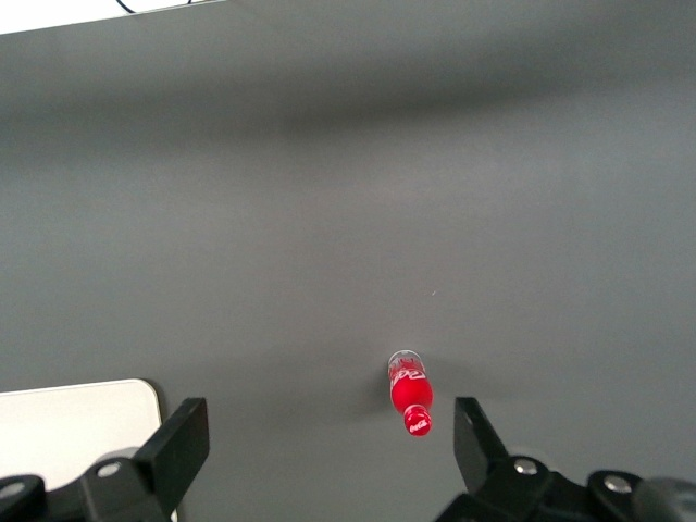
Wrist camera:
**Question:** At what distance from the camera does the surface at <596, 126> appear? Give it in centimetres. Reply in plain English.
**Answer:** Estimated at 60.1 cm.

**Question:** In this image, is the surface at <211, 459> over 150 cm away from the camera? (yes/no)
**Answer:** No

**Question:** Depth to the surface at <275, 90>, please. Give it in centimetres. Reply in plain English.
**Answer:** Roughly 61.2 cm from the viewpoint.

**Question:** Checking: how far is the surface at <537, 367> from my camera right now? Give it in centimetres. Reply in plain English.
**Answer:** I'd say 62.8 cm.

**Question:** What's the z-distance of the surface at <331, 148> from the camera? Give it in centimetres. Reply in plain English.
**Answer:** The camera is 61.7 cm from the surface at <331, 148>.

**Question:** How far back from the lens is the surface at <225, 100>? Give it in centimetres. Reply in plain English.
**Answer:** Roughly 61.4 cm.

